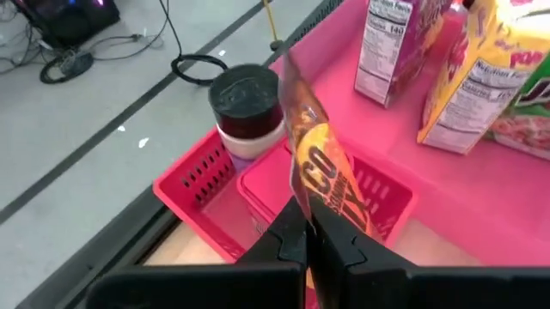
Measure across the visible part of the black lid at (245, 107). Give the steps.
Actual size ≈ 4.5 cm
Endpoints: (241, 65), (249, 138)
Size in the image = √((249 − 241)² + (138 − 65)²) = 73 px
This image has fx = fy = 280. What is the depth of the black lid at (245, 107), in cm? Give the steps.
Distance from the camera = focal length × actual size ÷ size in the image = 280 × 4.5 ÷ 73 = 17.3 cm
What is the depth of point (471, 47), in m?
0.189
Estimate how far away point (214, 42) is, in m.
1.702
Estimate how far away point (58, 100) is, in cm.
155.6
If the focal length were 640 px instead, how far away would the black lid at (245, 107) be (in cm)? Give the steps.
Distance from the camera = focal length × actual size ÷ size in the image = 640 × 4.5 ÷ 73 = 39.5 cm
